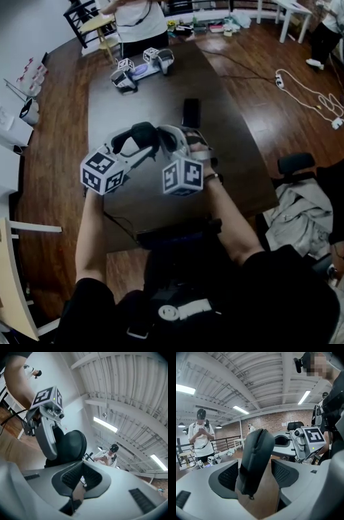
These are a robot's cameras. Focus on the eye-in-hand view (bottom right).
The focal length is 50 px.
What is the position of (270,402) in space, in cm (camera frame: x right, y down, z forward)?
(78.9, -224.6, 296.1)

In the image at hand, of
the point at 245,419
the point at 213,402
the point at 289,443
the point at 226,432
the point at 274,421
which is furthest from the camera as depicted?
the point at 226,432

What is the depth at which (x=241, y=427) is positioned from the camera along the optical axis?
416.4cm

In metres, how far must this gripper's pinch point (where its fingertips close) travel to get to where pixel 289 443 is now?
0.107

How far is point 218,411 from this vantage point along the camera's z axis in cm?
252.4

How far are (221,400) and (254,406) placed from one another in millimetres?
2222

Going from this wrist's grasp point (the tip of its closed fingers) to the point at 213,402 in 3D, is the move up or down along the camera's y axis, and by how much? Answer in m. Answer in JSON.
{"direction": "up", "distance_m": 1.868}

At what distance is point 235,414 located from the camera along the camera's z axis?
11.052 feet

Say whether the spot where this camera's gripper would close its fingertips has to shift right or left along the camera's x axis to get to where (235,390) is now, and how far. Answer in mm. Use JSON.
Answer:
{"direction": "left", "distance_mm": 980}

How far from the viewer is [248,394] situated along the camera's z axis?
1.613 meters

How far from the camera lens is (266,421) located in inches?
142.54

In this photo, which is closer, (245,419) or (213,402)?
(213,402)

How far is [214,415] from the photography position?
305.1cm

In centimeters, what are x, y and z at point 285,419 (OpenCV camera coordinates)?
(181.3, -113.6, 319.9)

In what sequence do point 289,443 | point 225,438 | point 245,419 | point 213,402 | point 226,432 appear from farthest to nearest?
point 226,432 > point 245,419 > point 225,438 > point 213,402 > point 289,443

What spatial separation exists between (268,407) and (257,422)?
1.400m

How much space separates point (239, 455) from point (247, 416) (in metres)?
3.145

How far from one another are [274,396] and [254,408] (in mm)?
2168

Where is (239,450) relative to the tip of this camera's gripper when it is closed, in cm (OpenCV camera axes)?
(-139.8, 97.0, 312.7)

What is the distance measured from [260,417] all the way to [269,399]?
1505 mm

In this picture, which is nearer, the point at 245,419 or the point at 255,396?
the point at 255,396

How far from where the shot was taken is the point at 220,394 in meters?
1.377

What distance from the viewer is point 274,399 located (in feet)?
8.492

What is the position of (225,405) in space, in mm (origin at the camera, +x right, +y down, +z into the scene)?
(-2047, -1917, 2304)

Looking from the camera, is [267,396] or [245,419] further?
[245,419]

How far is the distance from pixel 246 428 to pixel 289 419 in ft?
11.099

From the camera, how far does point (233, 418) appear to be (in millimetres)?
4170
